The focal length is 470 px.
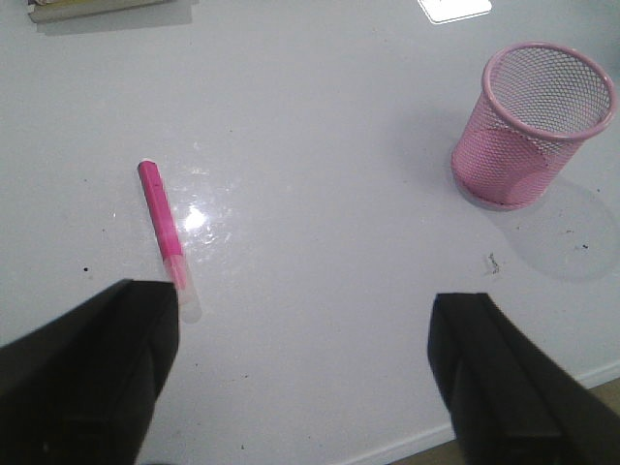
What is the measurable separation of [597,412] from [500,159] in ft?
0.98

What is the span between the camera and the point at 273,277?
36.4 cm

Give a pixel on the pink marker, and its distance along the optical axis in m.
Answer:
(163, 224), 0.372 m

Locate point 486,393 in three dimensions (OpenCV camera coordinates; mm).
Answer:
(28, 30, 78)

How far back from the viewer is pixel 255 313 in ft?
1.15

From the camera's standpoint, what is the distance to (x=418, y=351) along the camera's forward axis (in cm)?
33.8

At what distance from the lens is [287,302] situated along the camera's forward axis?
0.35 m

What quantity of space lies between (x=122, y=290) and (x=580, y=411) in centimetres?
8.7

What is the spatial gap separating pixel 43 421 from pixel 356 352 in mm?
284

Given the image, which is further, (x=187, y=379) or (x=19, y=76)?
(x=19, y=76)

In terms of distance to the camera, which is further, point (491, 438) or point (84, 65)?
point (84, 65)

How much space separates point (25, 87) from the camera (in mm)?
462

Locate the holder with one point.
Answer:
(534, 126)

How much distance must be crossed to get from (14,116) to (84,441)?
460 mm

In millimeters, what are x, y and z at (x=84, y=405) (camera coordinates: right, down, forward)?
(-35, 30, 74)

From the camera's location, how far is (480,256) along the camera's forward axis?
0.37m

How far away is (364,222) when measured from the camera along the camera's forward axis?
388 mm

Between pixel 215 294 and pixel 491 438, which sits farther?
pixel 215 294

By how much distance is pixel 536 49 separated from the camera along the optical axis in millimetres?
345
